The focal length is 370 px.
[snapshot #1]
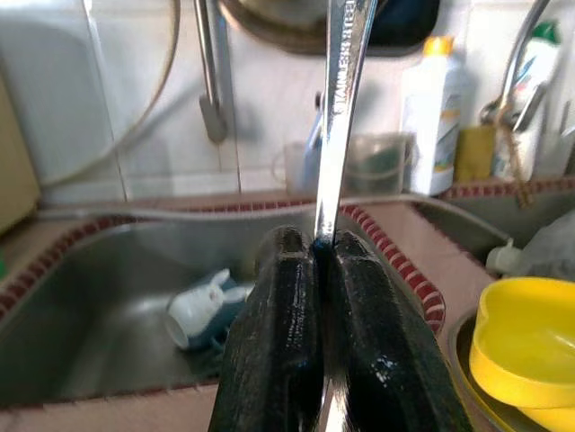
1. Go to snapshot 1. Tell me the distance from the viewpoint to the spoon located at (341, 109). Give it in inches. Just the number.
3
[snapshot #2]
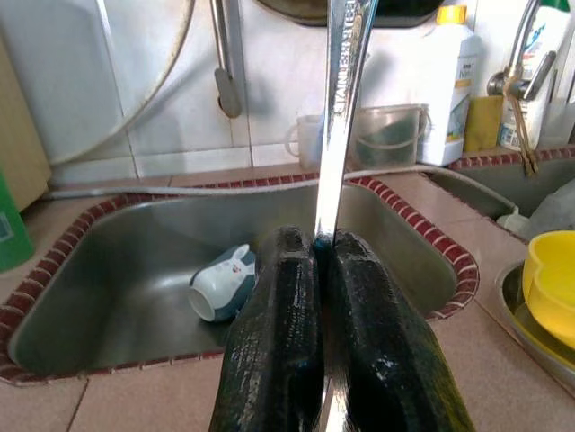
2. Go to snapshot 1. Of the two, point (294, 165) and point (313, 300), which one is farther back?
point (294, 165)
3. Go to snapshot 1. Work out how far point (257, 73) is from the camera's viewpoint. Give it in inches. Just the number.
22
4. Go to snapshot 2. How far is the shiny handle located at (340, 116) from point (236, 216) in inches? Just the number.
19
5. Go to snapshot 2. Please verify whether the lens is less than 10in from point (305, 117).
no
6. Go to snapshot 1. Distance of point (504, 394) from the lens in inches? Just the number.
7
